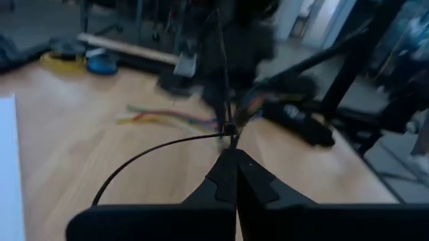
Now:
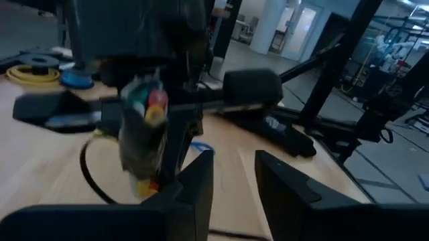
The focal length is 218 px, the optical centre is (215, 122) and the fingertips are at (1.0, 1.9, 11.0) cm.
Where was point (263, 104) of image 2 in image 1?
[283, 93]
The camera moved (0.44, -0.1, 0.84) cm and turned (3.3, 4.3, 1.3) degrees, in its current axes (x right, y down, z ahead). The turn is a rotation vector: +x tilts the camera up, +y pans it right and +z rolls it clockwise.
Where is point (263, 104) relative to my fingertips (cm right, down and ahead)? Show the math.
Same point in image 1: (283, 93)
Lens distortion: small
With the camera's turn undone = (283, 93) rotated by (-3.3, -4.3, -1.3) degrees = (265, 105)
Disparity in x = 265 - 263 = 2 px, too small to triangulate
Depth by eye ≈ 16.4 cm
Right of the camera = (x - centre x) · depth / focal length = (263 - 215) · 16.4 / 218 = 3.6 cm
Down from the camera = (y - centre y) · depth / focal length = (104 - 122) · 16.4 / 218 = -1.4 cm
From the fingertips = (right, down, depth) - fingertips = (3.6, -1.4, 16.4) - (1.0, 1.9, 11.0) = (2.6, -3.3, 5.4) cm
Between the fingers? no
